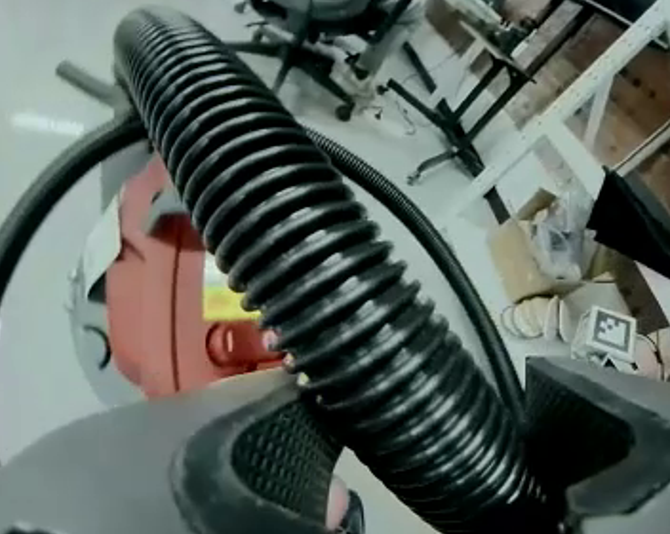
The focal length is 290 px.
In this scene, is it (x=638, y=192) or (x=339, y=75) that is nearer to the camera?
(x=638, y=192)

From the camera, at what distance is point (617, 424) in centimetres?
5.3

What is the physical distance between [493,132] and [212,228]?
1753 millimetres

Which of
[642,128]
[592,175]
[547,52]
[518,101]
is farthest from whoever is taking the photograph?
[518,101]

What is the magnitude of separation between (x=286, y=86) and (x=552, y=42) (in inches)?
47.21

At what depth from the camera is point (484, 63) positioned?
139.3 centimetres

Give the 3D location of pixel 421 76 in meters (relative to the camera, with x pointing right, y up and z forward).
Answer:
(0.632, 1.591, 2.003)

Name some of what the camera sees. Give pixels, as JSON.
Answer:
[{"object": "hose", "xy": [303, 289]}]

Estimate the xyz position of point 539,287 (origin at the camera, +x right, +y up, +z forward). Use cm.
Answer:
(54.1, -7.6, 64.9)

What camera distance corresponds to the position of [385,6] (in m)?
0.821

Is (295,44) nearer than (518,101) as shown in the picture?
Yes

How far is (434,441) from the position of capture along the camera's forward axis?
7.5cm

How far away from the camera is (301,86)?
119.1 centimetres

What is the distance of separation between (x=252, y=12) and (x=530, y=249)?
1942mm

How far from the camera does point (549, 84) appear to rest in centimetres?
102.3

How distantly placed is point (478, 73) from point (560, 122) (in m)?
1.371

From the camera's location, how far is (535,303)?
0.643 m

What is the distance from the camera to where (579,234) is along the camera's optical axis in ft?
1.963
